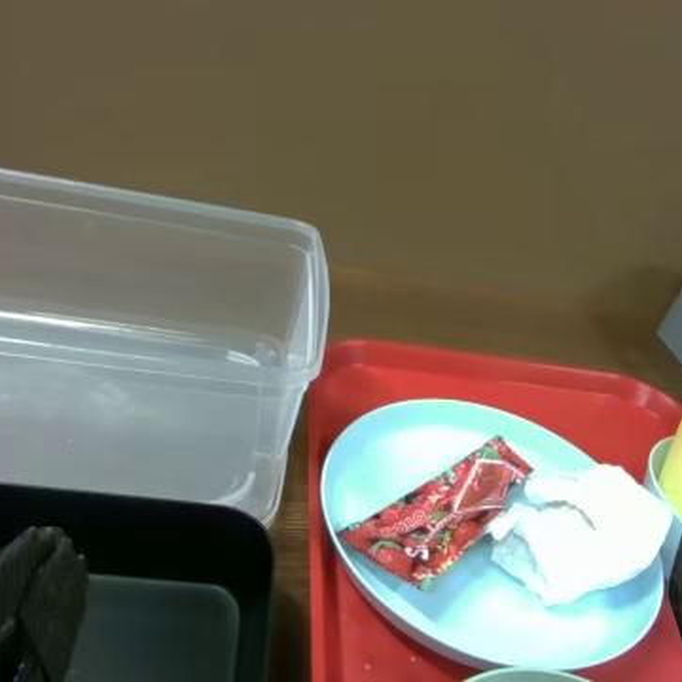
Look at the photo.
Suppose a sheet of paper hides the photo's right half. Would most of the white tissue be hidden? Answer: Yes
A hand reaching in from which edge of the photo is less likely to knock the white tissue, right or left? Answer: Left
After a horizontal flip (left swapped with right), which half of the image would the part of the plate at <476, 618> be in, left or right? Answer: Left
